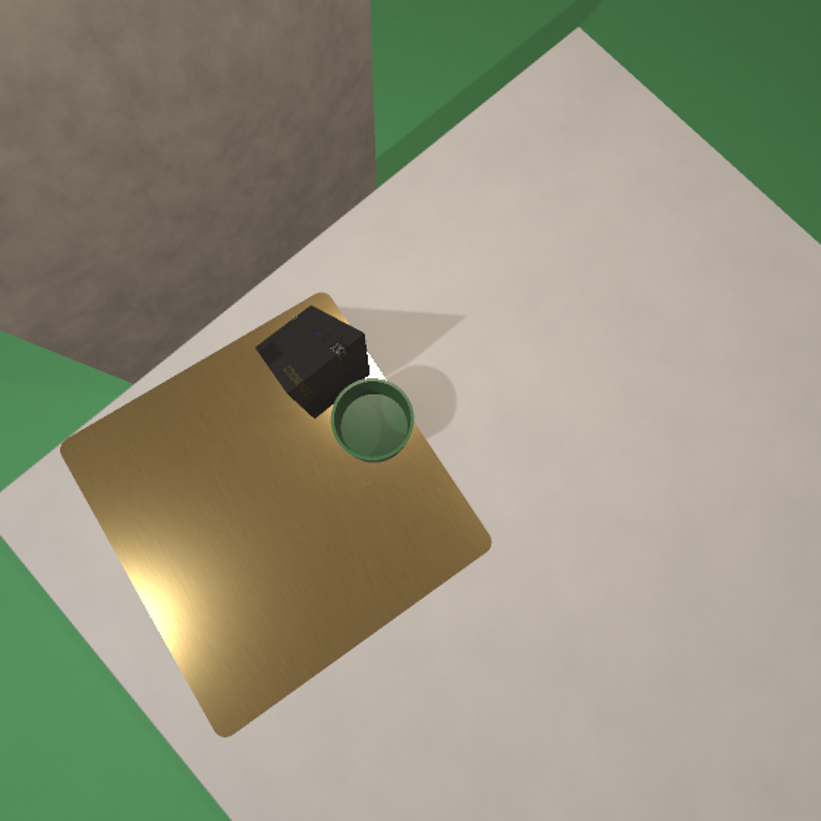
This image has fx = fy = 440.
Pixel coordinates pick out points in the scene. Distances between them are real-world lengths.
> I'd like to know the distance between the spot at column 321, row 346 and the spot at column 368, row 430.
About 9.6 centimetres
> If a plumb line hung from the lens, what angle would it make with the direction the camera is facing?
About 10 degrees
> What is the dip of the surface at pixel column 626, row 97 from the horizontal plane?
About 0 degrees
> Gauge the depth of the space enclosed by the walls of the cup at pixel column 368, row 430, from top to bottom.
About 4.5 centimetres
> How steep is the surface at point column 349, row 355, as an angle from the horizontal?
About 89 degrees
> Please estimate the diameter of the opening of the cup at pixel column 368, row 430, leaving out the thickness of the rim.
About 5.7 centimetres
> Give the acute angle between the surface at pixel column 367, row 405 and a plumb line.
About 89 degrees
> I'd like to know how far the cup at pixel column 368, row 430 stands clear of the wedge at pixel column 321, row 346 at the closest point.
About 0.7 centimetres
